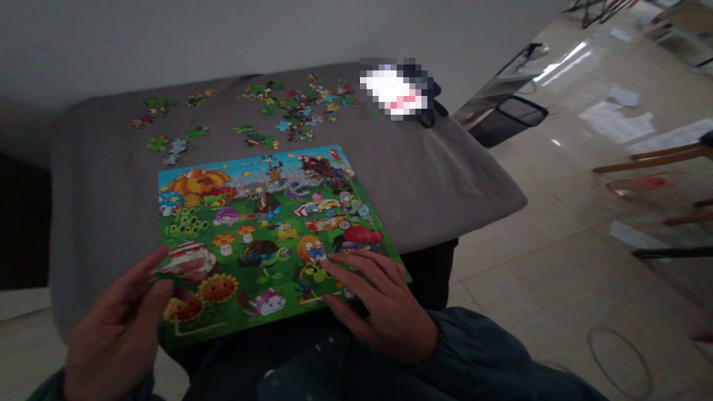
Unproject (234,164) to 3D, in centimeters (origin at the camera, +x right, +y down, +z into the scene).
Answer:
(-20.0, -7.8, 36.1)

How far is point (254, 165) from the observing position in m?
0.369

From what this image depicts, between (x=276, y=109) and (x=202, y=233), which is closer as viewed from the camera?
(x=202, y=233)

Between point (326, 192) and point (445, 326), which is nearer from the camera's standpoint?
point (445, 326)

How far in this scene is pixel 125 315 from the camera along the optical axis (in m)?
0.180

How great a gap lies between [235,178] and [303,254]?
7.34 inches

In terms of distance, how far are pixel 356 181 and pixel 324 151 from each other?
0.301 ft

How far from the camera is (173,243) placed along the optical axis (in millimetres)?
292

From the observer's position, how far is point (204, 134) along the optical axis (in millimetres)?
360

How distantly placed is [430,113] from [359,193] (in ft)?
0.916

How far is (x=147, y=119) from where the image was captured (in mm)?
348

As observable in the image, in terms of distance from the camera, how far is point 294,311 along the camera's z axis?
29.6 centimetres

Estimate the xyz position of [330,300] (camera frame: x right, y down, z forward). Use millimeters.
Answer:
(-31, 141, 271)

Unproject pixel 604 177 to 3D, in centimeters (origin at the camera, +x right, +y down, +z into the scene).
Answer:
(147.4, -20.6, 172.7)

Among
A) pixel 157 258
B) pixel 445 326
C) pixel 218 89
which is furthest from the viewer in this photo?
pixel 218 89

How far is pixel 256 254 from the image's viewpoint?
314mm

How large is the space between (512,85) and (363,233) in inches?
60.18

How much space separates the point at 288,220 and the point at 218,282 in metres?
0.132

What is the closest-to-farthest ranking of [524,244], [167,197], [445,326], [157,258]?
[157,258] → [445,326] → [167,197] → [524,244]

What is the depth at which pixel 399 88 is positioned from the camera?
0.494m

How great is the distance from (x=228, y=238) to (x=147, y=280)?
0.418 ft

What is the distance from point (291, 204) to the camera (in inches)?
13.97

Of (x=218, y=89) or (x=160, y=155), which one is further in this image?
(x=218, y=89)
